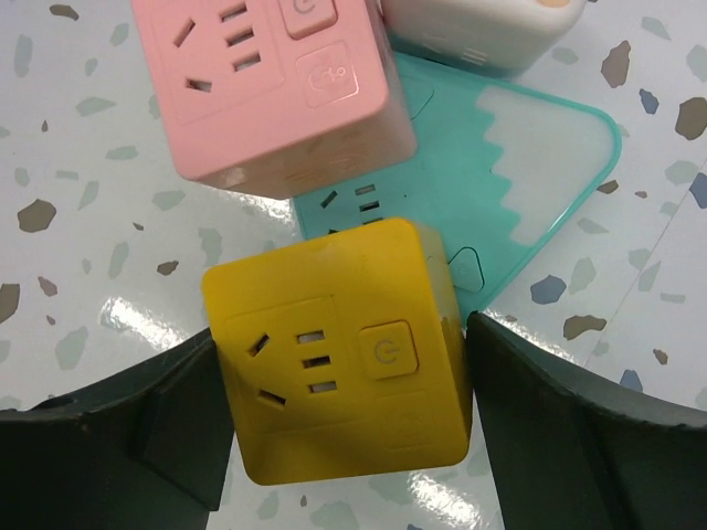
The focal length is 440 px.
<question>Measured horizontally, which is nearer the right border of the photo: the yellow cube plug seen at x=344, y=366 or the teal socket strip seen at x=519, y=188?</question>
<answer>the teal socket strip</answer>
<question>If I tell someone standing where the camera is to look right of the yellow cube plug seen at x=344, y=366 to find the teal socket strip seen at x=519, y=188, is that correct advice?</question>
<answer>yes</answer>
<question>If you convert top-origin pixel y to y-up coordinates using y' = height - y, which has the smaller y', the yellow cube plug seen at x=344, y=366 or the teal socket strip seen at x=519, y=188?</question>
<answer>the yellow cube plug</answer>
